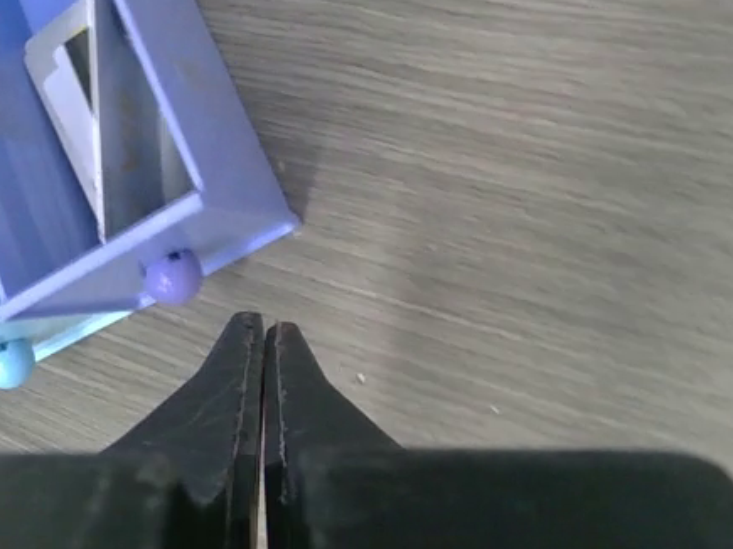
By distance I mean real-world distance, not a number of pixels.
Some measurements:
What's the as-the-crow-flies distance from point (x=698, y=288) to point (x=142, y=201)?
6.6 inches.
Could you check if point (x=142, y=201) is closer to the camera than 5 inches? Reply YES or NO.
NO.
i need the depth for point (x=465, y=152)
9.4 inches.
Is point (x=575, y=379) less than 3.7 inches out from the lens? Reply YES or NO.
NO.
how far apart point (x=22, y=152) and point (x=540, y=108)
6.7 inches.
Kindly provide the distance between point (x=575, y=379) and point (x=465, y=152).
3.1 inches.
